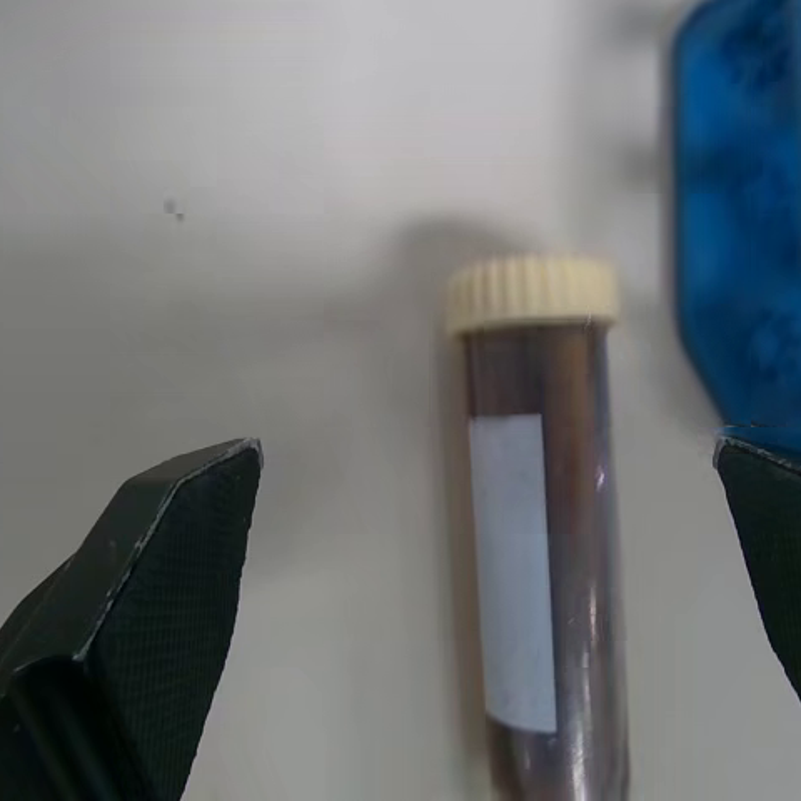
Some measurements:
Query: Judging by the image, how wide do you think the cream cap @ (533, 294) is?
Result: Around 1.4cm across.
Query: What is the longest measurement of the cream cap @ (533, 294)?
Result: It's about 3.5cm long.
